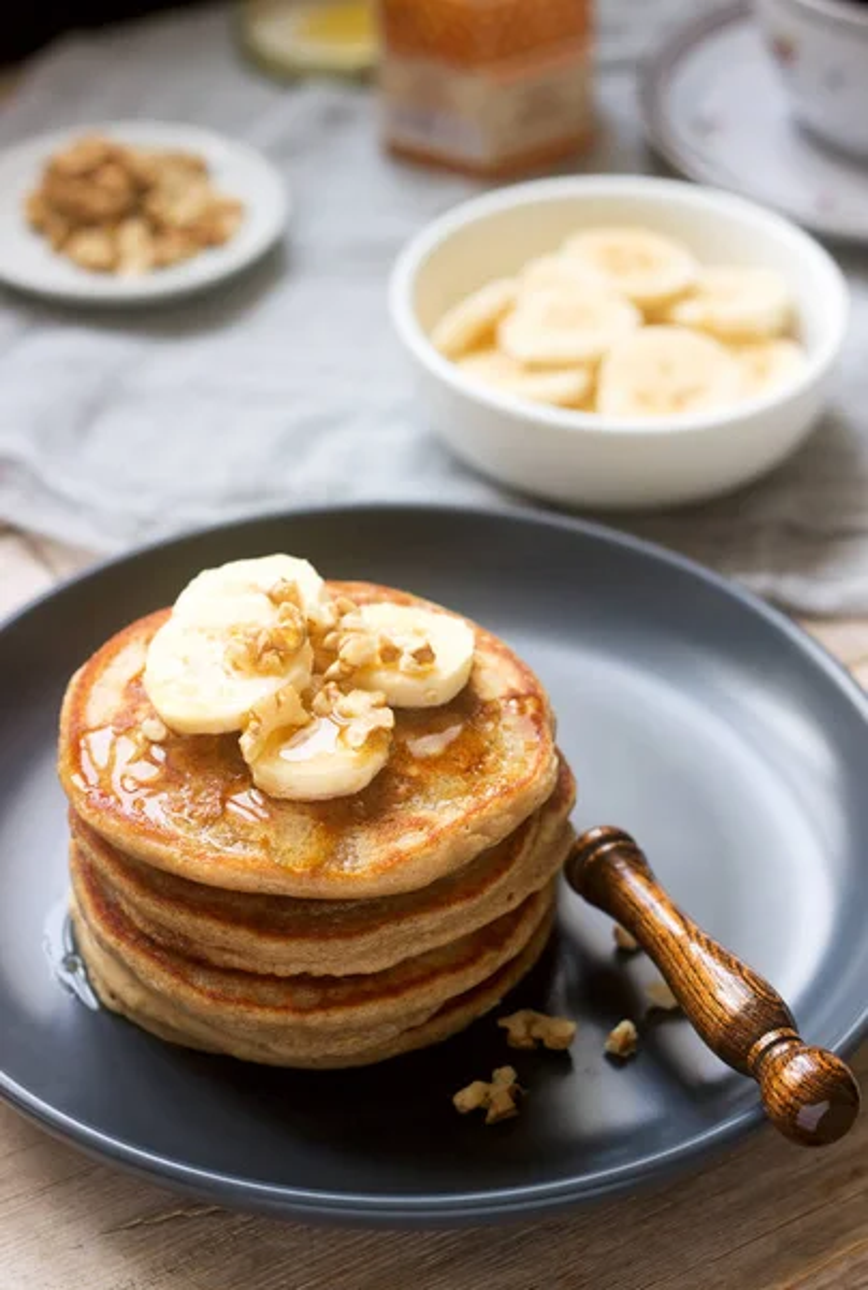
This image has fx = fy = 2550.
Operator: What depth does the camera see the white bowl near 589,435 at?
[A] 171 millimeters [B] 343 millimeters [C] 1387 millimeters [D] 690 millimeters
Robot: D
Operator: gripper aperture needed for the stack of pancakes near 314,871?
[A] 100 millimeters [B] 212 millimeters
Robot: A
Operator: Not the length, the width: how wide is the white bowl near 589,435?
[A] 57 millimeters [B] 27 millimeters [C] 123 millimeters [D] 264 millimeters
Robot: C
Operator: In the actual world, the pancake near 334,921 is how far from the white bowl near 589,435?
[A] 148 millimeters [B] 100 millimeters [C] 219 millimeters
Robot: C
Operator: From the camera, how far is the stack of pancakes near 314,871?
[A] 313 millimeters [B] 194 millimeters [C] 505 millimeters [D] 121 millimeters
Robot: C
